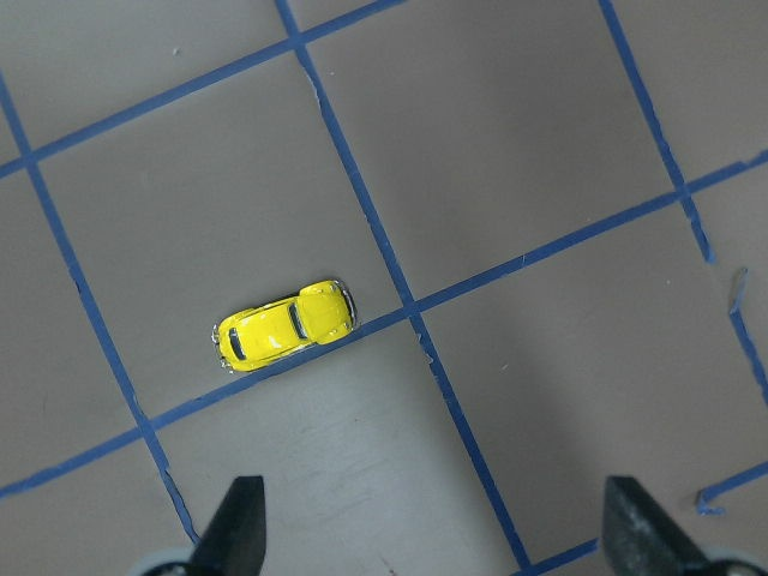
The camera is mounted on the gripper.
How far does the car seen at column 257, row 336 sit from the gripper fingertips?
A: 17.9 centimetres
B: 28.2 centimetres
B

